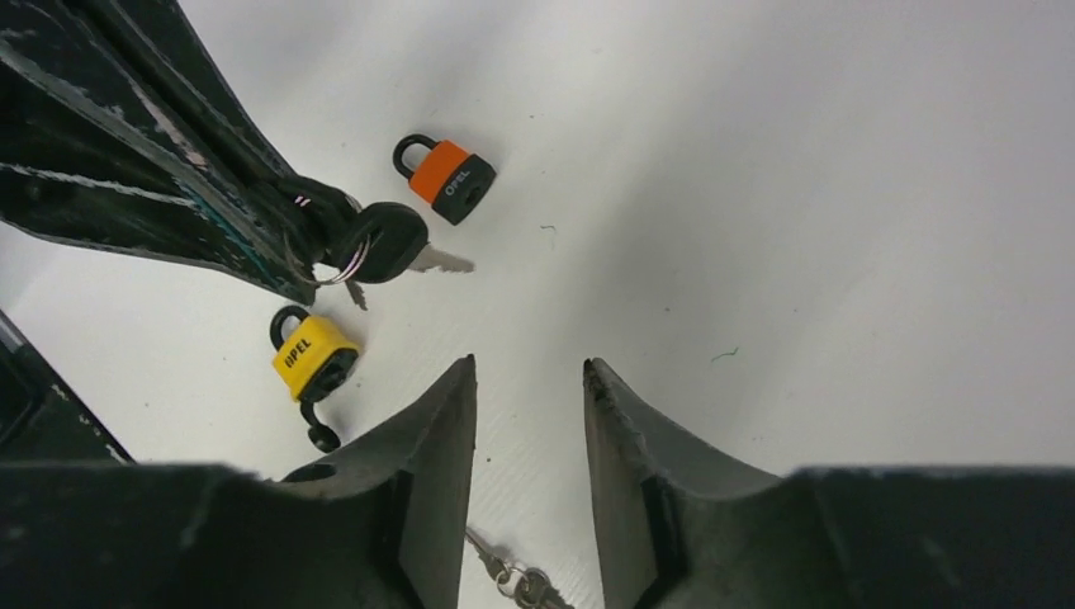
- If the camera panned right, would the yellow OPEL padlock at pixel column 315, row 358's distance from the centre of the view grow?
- yes
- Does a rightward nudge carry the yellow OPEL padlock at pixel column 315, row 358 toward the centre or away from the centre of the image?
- toward the centre
